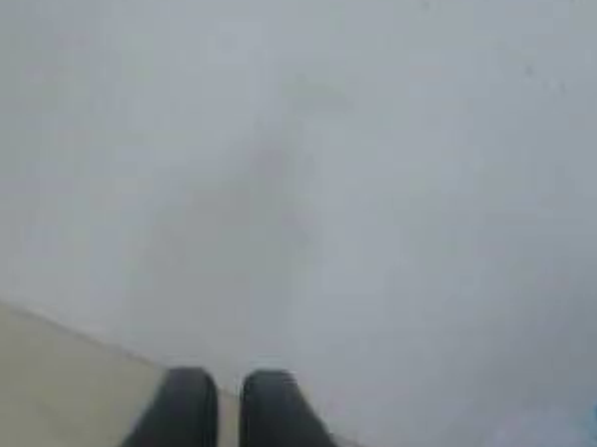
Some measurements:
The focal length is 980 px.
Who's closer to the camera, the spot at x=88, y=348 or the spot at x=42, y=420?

The spot at x=42, y=420.

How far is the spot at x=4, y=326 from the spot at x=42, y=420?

Around 9.1 centimetres.

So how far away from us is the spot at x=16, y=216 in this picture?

Around 61.6 centimetres.

